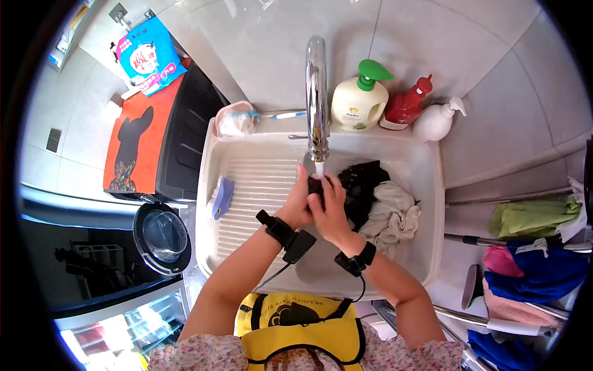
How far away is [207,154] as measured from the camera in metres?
0.562

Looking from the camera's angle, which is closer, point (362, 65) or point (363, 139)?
point (362, 65)

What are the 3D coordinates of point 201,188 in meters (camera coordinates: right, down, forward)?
(-0.358, 0.018, 0.545)

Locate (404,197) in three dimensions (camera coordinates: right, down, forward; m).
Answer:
(0.329, 0.050, 0.619)

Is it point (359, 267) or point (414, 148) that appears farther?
point (414, 148)

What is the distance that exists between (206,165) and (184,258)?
753mm

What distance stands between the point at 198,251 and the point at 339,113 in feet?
1.957

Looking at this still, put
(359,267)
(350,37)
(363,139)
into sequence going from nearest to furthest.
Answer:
(350,37) < (359,267) < (363,139)

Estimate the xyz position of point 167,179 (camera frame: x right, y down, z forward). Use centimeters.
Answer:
(-50.1, -1.0, 51.9)

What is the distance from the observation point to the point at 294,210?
0.364m

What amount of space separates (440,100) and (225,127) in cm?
60.1

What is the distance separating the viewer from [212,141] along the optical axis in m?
0.567

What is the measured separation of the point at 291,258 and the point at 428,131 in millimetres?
463

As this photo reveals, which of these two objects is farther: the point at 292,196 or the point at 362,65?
the point at 292,196

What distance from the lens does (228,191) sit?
0.562 metres

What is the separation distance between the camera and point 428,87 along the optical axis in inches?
11.40

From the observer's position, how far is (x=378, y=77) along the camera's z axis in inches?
10.77

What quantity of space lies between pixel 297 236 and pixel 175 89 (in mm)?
715

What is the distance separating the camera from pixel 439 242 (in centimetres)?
47.0

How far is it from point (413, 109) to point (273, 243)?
42.5cm

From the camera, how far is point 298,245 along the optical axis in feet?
1.122

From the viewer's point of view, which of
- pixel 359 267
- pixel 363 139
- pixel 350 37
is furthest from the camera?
pixel 363 139

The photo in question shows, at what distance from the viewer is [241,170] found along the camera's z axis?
2.018ft
